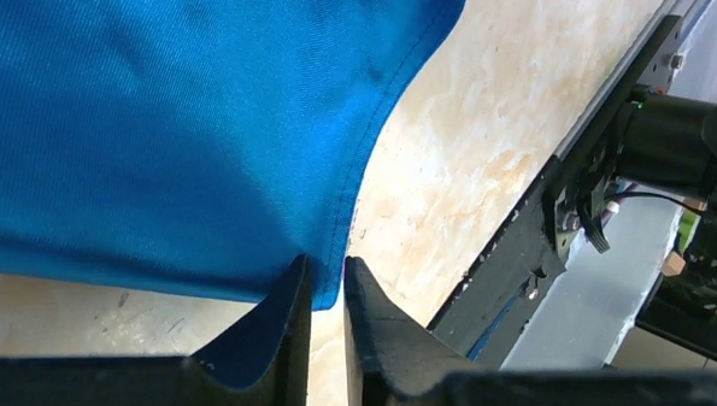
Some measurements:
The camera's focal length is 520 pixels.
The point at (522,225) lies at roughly 31cm from the camera.
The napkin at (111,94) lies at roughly 11cm from the camera.
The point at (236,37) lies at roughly 12cm from the camera.
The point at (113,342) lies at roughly 13cm from the camera.
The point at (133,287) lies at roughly 12cm from the camera.
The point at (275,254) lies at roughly 15cm from the camera.
